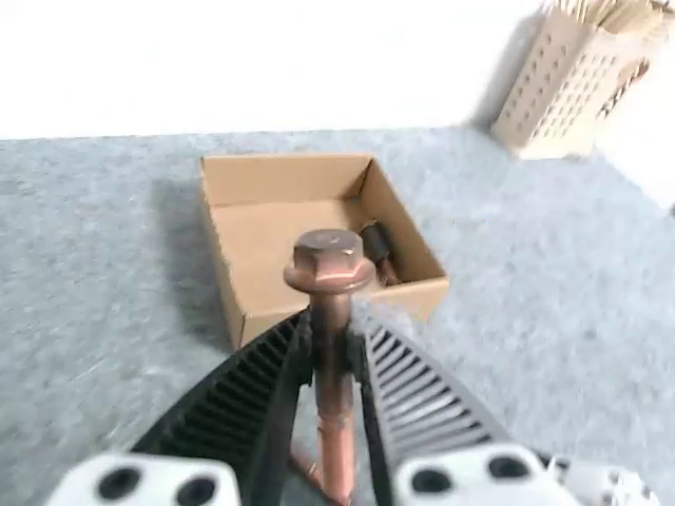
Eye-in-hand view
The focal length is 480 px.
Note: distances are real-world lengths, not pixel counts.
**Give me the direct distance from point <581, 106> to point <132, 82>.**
approx. 19.3 in

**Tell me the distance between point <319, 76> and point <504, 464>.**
approx. 18.1 in

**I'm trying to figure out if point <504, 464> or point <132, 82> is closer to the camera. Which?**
point <504, 464>

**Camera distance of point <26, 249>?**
approx. 13.1 in

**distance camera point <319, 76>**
approx. 19.0 in

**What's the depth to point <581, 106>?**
approx. 22.2 in

